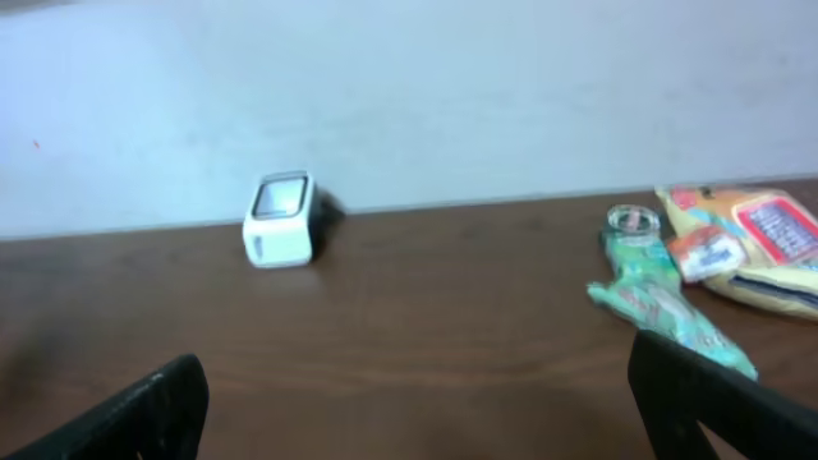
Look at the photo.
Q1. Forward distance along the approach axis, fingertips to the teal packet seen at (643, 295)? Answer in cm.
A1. 23.0

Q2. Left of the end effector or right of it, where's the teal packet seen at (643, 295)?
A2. right

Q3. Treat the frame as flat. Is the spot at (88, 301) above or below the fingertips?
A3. above

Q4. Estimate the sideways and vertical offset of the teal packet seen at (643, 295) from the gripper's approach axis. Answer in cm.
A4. 20.5 to the right and 13.0 down

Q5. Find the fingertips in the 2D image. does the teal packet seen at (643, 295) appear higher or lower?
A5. higher

